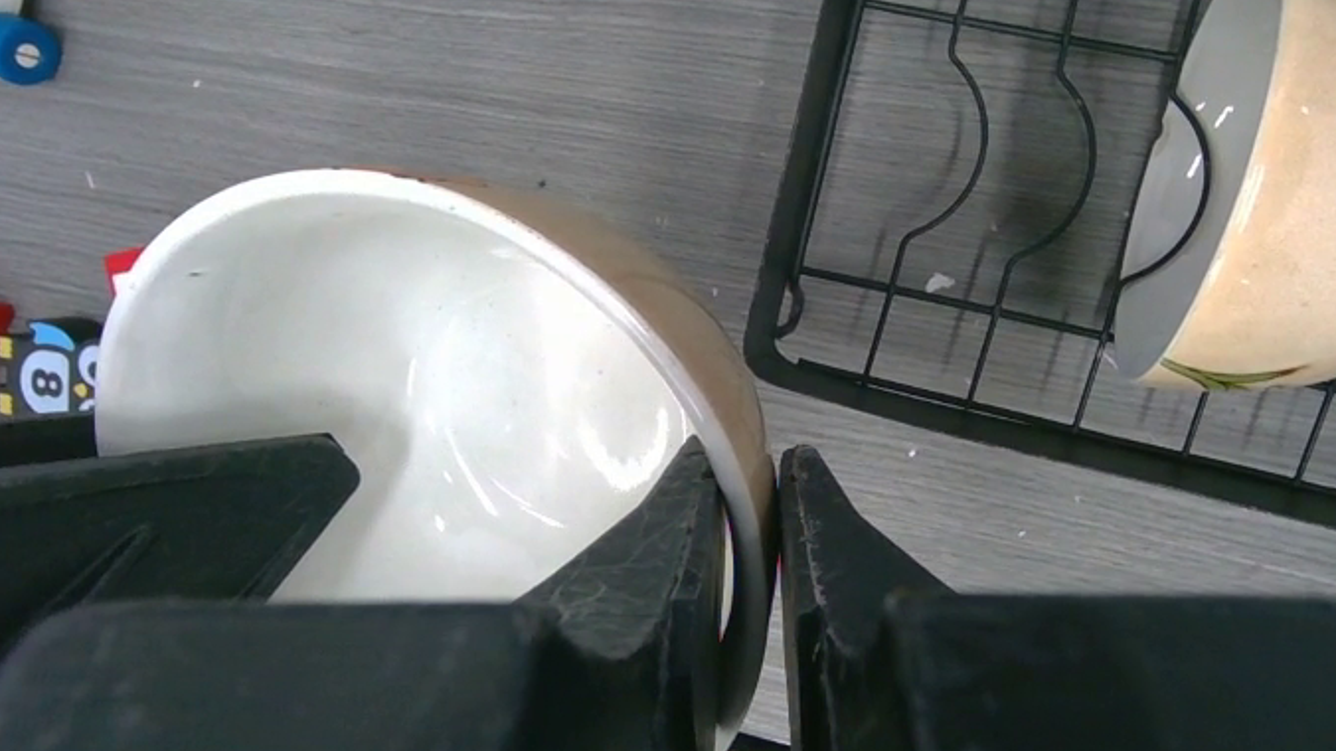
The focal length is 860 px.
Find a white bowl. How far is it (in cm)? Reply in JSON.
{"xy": [421, 319], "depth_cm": 16.2}
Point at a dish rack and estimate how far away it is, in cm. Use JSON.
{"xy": [1010, 14], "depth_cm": 29.2}
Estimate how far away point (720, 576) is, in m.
0.114
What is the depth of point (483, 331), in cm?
16.6
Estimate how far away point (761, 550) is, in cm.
11.6
